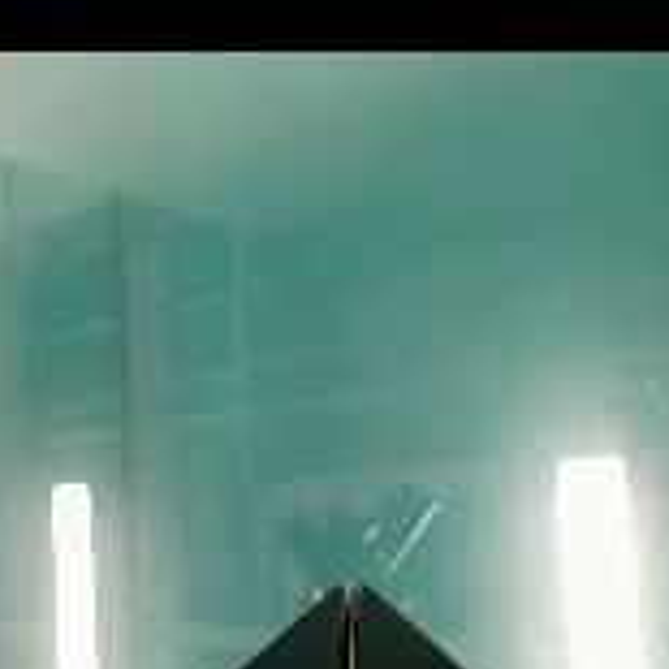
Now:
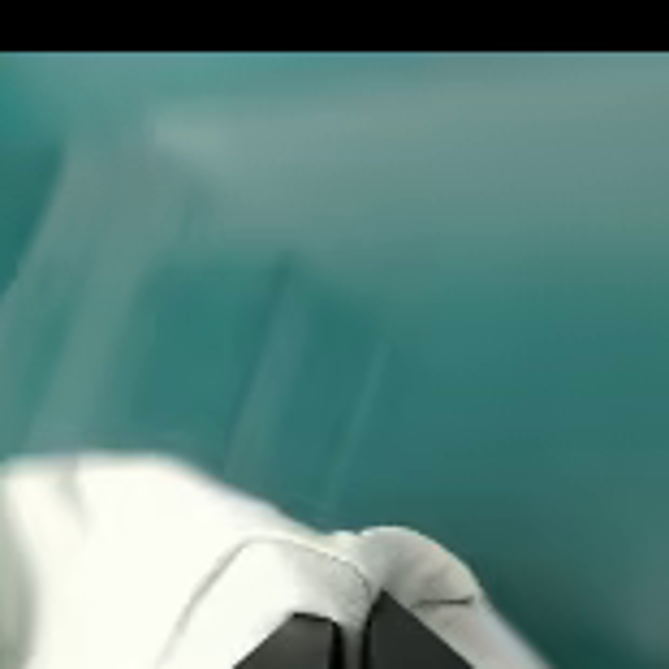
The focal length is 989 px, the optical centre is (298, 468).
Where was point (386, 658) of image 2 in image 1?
on the gripper
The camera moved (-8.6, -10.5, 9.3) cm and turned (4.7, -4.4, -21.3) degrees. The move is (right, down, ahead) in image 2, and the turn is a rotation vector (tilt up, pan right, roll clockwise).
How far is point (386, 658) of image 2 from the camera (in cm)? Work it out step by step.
In image 1: it moves with the camera, so can't triangulate
Depth by eye ~ 14.0 cm
